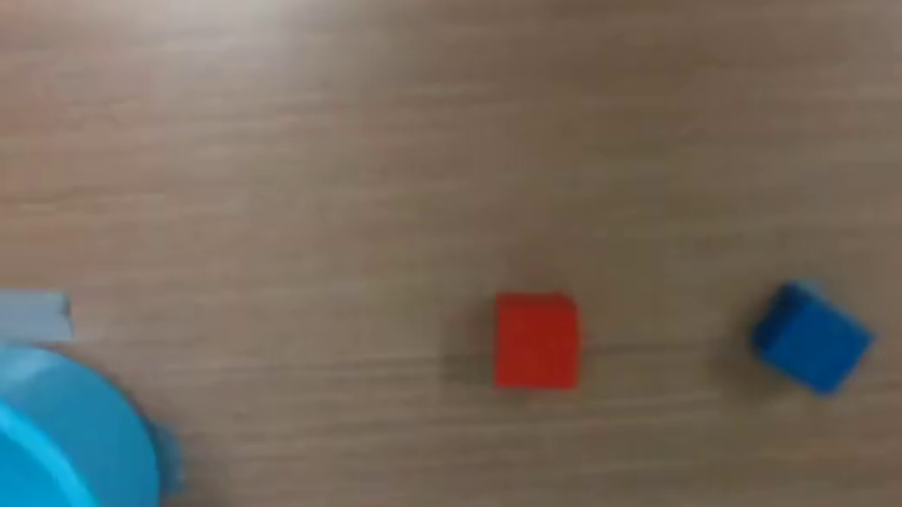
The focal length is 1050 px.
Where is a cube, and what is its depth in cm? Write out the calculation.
Location: (809, 340)
Edge pixels: (769, 311), (854, 368)
Span in the image = √((854 - 769)² + (368 - 311)²) = 102 px
Real span ≈ 3.2 cm
Distance from the camera = focal length × real span / span in the image = 1050 × 3.2 / 102 = 32.9 cm
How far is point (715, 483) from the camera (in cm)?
36.4
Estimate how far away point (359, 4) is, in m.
0.33
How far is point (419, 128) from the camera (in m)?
0.34
